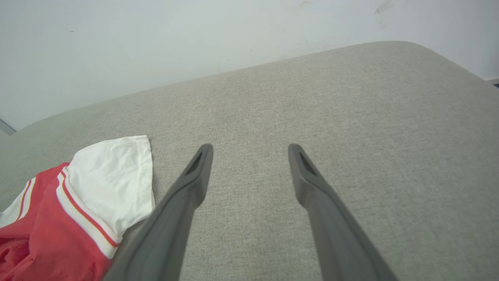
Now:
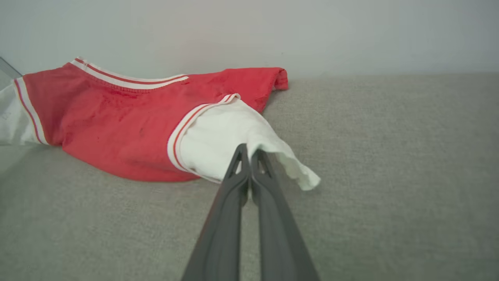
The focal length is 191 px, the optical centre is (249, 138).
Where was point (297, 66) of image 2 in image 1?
[243, 67]
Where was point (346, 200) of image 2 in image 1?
[262, 102]
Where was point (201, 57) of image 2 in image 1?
[174, 69]
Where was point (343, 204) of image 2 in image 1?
[261, 103]
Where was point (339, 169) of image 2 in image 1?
[259, 93]
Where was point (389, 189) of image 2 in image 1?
[282, 94]
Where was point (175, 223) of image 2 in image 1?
[176, 132]
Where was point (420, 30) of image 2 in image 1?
[313, 31]
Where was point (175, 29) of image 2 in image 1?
[152, 51]
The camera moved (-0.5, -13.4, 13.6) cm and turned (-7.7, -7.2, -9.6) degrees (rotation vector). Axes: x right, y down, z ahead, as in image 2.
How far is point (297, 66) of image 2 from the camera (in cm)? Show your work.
Same point in image 1: (243, 67)
Lens distortion: small
With the camera's turn undone = (243, 67) rotated by (7.7, 7.2, 9.6) degrees = (282, 37)
Disparity in y = 37 - 66 = -29 px
Pixels from centre = 37 - 138 = -101 px
Depth = (focal length * move down - pixels from centre * move ahead) / disparity = (191 * (-13.4) - (-101) * 13.6) / (-29) = (-2559.4 - (-1373.6)) / (-29) = -1185.8 / (-29) = 40.9 cm
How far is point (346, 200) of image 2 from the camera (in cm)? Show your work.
Same point in image 1: (262, 102)
Lens distortion: small
With the camera's turn undone = (262, 102) rotated by (7.7, 7.2, 9.6) degrees = (296, 79)
Disparity in y = 79 - 200 = -121 px
Pixels from centre = 79 - 138 = -59 px
Depth = (focal length * move down - pixels from centre * move ahead) / disparity = (191 * (-13.4) - (-59) * 13.6) / (-121) = (-2559.4 - (-802.4)) / (-121) = -1757 / (-121) = 14.5 cm
